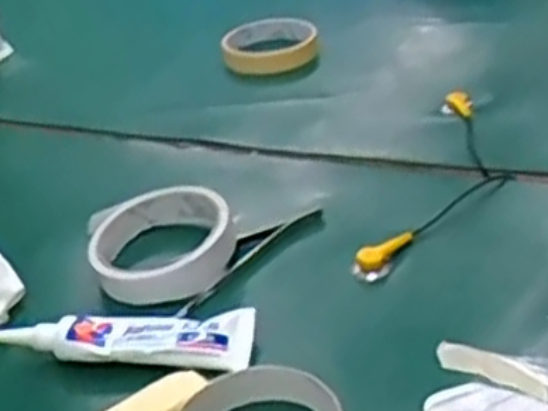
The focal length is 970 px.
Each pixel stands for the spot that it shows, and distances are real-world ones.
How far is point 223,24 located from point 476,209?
111.0cm

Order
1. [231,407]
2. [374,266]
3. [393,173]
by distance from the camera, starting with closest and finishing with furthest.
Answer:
[231,407] → [374,266] → [393,173]

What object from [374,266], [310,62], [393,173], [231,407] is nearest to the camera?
[231,407]

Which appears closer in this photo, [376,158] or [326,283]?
[326,283]

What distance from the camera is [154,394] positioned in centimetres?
51.4

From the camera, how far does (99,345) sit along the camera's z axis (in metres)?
0.537

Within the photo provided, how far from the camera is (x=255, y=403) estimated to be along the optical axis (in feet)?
1.637

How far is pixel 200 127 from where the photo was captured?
29.08 inches

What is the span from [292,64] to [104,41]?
3.710ft

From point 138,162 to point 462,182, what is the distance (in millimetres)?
236

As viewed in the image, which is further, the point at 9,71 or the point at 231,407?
the point at 9,71

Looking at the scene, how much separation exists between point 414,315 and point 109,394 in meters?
0.173

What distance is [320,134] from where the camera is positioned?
71.5cm

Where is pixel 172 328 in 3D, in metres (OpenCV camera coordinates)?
(-0.055, 0.067, 0.540)

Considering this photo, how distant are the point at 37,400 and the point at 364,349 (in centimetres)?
17.9

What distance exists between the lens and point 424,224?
23.78 inches

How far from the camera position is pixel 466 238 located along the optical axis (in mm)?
584

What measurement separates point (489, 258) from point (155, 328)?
0.197 m

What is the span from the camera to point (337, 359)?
54.1 centimetres

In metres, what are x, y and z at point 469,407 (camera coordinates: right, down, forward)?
(0.045, 0.047, 0.228)

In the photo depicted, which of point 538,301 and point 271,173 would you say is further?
point 271,173

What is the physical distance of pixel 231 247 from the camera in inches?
23.55

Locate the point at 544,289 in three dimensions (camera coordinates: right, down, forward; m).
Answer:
(0.151, 0.047, 0.543)
